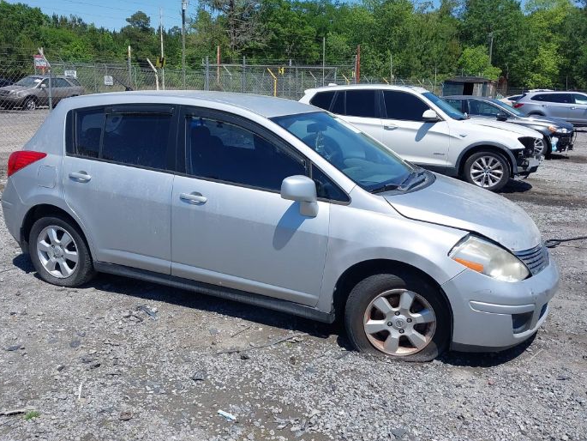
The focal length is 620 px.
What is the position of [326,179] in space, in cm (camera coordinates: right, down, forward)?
(24, -30, 455)

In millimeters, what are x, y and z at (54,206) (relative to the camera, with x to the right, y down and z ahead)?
(-2150, -127, 5505)

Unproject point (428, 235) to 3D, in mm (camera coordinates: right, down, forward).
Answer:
(911, 102, 4245)

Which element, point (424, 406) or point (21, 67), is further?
point (21, 67)

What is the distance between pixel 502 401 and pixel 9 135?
18098mm

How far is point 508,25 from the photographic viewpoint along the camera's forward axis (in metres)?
80.1

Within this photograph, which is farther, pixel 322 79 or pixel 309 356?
pixel 322 79

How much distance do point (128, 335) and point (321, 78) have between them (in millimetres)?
27932

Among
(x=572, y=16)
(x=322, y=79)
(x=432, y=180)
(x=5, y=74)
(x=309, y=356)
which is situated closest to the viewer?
(x=309, y=356)

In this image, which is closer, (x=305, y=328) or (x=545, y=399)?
(x=545, y=399)

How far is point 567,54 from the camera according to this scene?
250ft

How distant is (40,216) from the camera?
5672 millimetres

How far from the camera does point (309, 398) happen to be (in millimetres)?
3931

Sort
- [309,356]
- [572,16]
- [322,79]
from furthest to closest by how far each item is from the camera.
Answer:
1. [572,16]
2. [322,79]
3. [309,356]

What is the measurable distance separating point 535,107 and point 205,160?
75.2 ft

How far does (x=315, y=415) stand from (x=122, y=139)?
2901 mm

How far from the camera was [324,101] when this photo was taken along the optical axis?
1152cm

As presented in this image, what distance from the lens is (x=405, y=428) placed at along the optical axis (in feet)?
12.0

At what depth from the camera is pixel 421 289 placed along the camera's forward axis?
4268 mm

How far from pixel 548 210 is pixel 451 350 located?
614 centimetres

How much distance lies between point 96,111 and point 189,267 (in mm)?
1671

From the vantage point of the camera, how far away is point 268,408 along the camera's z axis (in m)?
3.81

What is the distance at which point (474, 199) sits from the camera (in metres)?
4.96
